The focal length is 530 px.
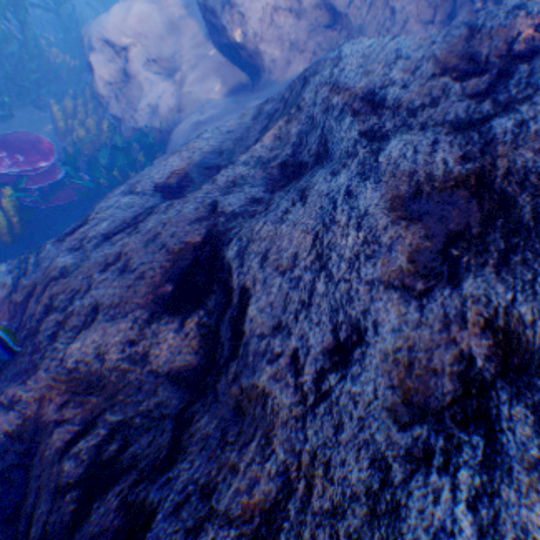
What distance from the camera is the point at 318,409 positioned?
243cm

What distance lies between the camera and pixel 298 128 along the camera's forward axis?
14.1 feet

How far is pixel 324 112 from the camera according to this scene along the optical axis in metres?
4.08

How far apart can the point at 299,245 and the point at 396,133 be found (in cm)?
101

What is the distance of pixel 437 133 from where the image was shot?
3.10 meters

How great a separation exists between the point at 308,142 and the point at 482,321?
230 centimetres

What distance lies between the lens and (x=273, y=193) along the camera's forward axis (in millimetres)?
3946

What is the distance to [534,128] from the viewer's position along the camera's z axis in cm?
269

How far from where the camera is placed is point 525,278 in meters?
2.28

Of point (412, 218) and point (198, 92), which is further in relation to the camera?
point (198, 92)

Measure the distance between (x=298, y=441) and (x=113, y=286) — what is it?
226 cm

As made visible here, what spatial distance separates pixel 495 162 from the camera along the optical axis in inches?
104

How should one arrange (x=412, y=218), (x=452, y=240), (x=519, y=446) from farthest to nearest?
(x=412, y=218), (x=452, y=240), (x=519, y=446)

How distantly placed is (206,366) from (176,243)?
1161mm

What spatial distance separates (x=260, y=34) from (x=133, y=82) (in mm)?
2766

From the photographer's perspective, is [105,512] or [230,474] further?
[105,512]

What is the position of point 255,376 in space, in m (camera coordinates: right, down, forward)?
(-0.06, 0.50, 2.77)

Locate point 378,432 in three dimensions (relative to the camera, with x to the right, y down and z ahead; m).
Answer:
(0.44, 0.63, 2.20)

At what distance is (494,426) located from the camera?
6.60 feet

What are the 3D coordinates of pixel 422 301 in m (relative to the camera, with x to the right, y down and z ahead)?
(0.73, 0.14, 2.49)

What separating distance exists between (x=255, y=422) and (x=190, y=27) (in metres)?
8.19

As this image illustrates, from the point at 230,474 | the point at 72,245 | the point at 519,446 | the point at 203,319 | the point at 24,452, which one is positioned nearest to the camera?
the point at 519,446
